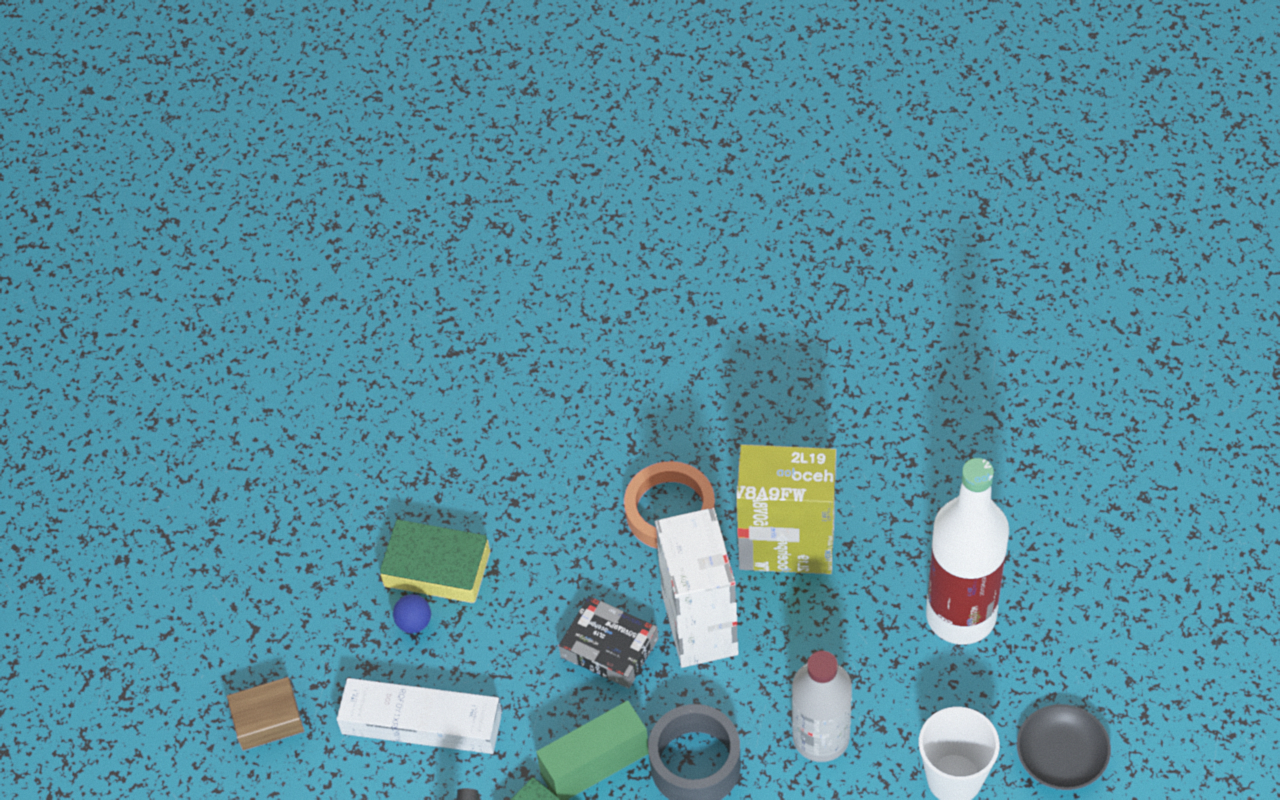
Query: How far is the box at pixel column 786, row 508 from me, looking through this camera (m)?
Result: 2.69 m
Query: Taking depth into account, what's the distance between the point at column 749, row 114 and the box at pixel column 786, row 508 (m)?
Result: 0.66 m
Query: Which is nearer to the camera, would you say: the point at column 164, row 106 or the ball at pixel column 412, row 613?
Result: the ball at pixel column 412, row 613
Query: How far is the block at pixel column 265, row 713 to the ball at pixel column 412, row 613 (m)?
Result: 0.19 m
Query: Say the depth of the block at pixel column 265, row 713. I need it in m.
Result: 2.71 m
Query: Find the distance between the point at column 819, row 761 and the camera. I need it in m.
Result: 2.69 m
